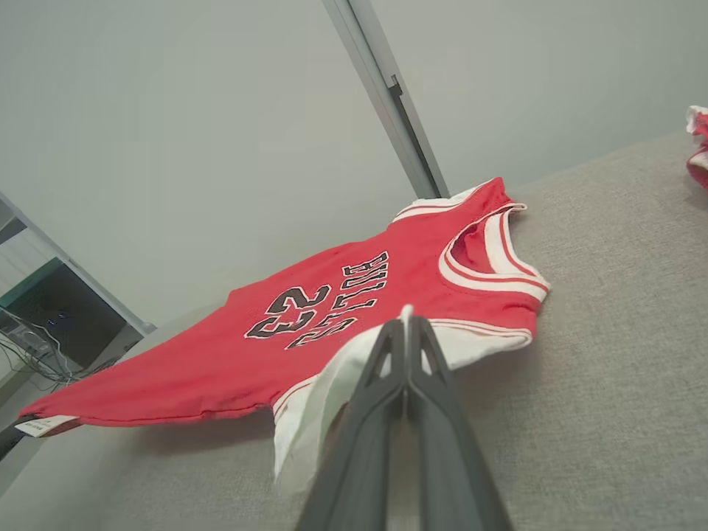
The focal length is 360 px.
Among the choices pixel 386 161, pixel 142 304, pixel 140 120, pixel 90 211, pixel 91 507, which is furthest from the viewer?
pixel 142 304

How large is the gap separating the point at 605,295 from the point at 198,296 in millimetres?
1091

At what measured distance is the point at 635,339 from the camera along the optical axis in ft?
0.58

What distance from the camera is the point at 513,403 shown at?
0.19 metres

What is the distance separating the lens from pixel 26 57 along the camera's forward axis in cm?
81.8

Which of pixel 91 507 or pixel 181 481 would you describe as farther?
pixel 91 507

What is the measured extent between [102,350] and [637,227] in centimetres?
236.9

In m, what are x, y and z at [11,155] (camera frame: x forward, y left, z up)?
(0.972, 0.834, 0.267)

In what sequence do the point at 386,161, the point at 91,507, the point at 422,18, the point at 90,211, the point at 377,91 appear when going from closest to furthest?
the point at 91,507, the point at 422,18, the point at 377,91, the point at 386,161, the point at 90,211

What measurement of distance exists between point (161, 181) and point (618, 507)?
1003 millimetres

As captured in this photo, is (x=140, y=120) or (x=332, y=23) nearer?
(x=332, y=23)

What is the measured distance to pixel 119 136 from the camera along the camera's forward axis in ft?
2.86

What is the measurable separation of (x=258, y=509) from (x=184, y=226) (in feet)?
2.85

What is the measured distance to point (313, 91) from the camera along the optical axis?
720 mm

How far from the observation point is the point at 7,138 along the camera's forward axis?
0.95 metres

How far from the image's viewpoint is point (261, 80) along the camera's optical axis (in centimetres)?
73.2

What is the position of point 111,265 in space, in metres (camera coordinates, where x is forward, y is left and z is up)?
(1.115, 0.690, -0.004)

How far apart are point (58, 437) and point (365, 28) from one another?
769mm

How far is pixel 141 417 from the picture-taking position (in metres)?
0.28

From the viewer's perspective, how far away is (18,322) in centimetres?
174.0

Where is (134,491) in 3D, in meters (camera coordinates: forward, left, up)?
(0.309, 0.186, -0.191)

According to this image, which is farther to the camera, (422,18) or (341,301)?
(422,18)

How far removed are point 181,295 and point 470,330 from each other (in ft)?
3.60
